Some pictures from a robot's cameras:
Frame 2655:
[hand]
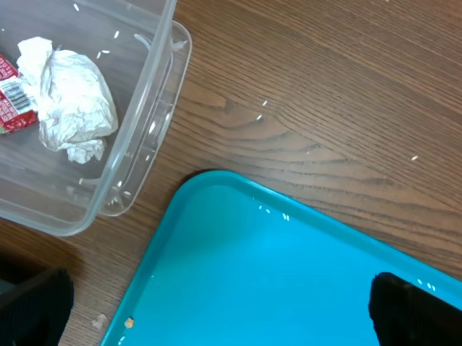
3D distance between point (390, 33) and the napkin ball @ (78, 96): 30.0 centimetres
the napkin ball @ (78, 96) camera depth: 25.1 centimetres
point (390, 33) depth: 31.4 centimetres
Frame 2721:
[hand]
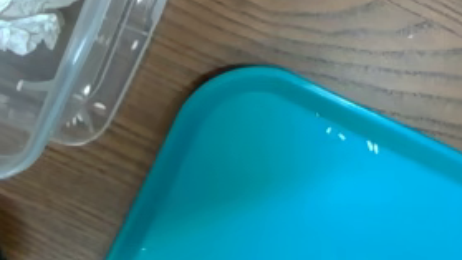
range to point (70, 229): 31.7 centimetres
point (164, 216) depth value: 31.3 centimetres
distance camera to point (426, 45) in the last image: 30.0 centimetres
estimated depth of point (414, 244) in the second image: 31.3 centimetres
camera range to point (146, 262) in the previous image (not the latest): 29.6 centimetres
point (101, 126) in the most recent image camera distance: 30.7 centimetres
